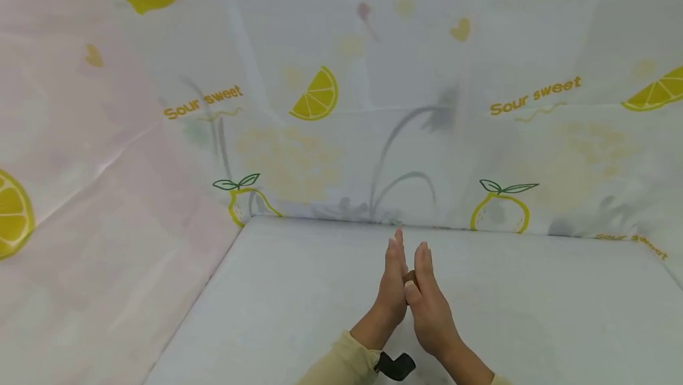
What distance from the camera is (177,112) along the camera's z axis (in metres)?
0.629

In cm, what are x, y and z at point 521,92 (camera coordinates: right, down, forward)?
(30.8, -18.9, 50.5)

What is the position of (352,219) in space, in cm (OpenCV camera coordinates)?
(2.8, 7.5, 79.4)

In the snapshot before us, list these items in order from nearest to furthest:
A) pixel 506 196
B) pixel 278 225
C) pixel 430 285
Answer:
1. pixel 430 285
2. pixel 506 196
3. pixel 278 225

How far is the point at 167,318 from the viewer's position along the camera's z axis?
1.972ft

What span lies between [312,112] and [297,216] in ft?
1.137

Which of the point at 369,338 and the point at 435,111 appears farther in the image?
the point at 435,111

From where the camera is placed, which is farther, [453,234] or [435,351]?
[453,234]

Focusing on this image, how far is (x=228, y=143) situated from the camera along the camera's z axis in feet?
2.278

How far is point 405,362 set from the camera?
45.2cm

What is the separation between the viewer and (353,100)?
0.553 m

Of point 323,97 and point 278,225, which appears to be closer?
point 323,97

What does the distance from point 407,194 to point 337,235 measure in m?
0.214

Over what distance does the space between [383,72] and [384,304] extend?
15.75 inches

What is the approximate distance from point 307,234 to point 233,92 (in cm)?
40.0

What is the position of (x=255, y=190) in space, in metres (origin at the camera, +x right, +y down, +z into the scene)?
(-0.211, -0.005, 0.806)

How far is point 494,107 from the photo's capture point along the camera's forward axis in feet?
1.672

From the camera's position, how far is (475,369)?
1.262 ft

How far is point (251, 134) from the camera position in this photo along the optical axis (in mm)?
658

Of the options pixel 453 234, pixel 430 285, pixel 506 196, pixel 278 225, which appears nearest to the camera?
pixel 430 285

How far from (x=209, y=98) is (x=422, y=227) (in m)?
0.563

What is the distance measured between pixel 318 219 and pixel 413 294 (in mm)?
469

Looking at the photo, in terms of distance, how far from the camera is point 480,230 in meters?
0.742
